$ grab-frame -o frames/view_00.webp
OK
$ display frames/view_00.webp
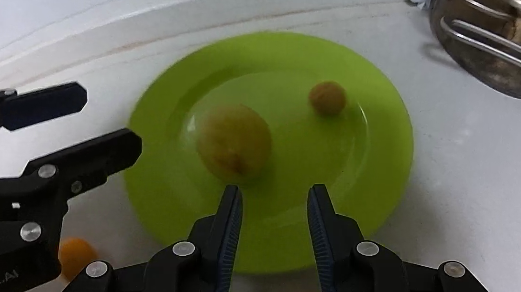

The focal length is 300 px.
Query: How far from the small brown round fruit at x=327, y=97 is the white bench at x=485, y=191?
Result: 150 mm
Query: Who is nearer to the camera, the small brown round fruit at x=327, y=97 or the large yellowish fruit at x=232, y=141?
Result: the large yellowish fruit
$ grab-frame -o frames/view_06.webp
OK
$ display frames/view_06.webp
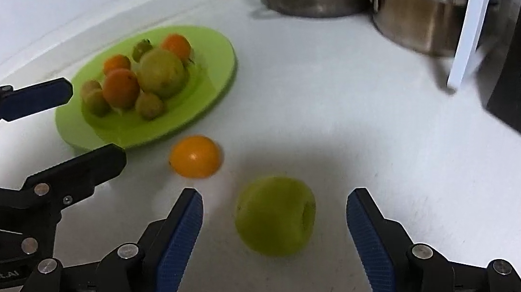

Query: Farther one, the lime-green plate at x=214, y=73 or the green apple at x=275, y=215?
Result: the lime-green plate
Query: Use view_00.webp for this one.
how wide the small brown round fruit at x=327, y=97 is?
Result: 29 mm
